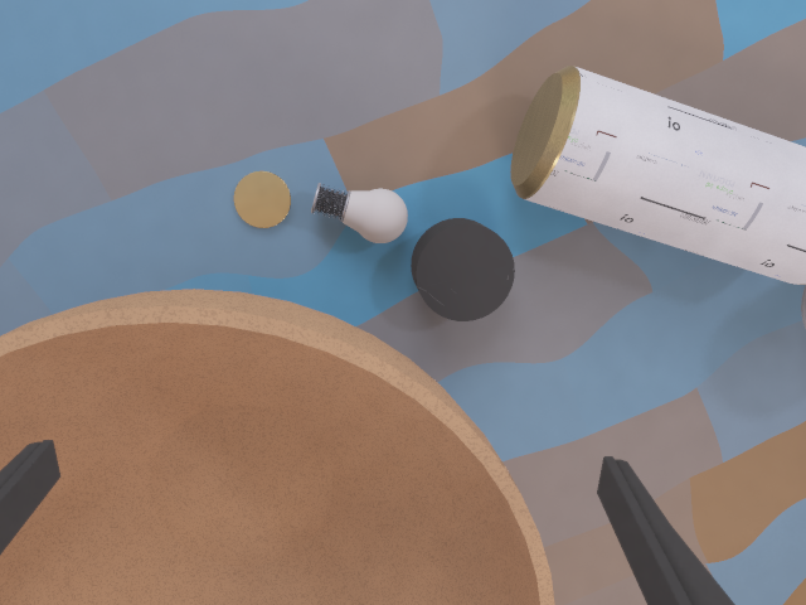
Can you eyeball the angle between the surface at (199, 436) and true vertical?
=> 90°
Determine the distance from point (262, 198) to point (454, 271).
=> 8.9 centimeters
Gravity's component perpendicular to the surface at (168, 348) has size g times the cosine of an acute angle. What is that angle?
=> 42°
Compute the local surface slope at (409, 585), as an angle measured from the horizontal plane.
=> 45°
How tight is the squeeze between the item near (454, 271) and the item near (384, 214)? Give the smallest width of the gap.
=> 1.0 centimeters
